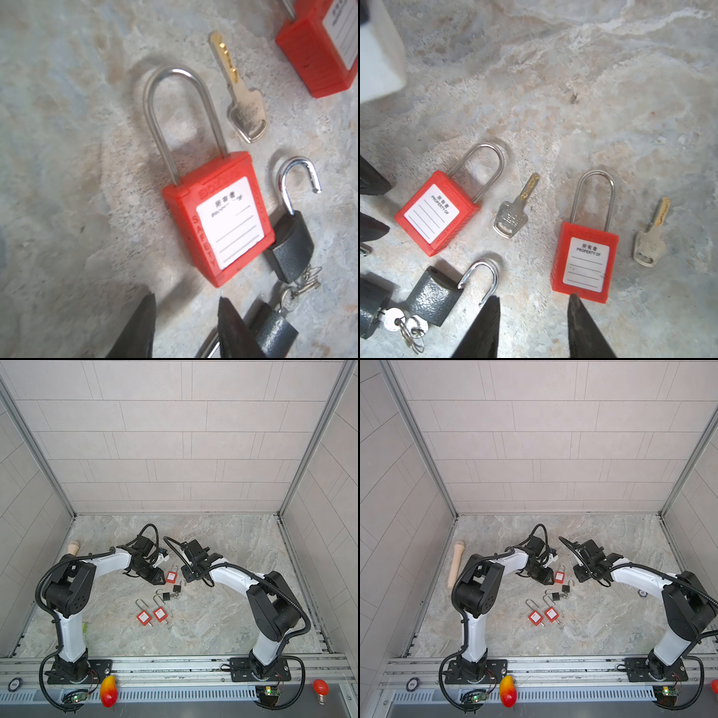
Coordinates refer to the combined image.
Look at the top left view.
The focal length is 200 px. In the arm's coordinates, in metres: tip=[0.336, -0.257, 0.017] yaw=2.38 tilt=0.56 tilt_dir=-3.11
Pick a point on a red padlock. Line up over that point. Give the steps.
Red padlock: pixel (219, 217)
Going straight down, the gripper lands at: (176, 295)
Offset right in the picture ≈ 0.012 m
Offset up in the picture ≈ 0.040 m
Picture right, in the arm's axes = (cos(yaw), sin(yaw)) = (cos(2.38), sin(2.38)) = (-0.724, 0.690)
Picture up, in the arm's axes = (-sin(yaw), cos(yaw)) = (-0.690, -0.724)
Move = offset right × picture right + offset up × picture up = 0.012 × (-0.724, 0.690) + 0.040 × (-0.690, -0.724) = (-0.036, -0.021) m
Goal = tip + move = (0.336, -0.257) + (-0.036, -0.021) = (0.300, -0.278) m
Distance to move = √((-0.036)² + (-0.021)²) = 0.042 m
Lined up before moving (within 0.02 m)? 0.042 ≥ 0.02, so no
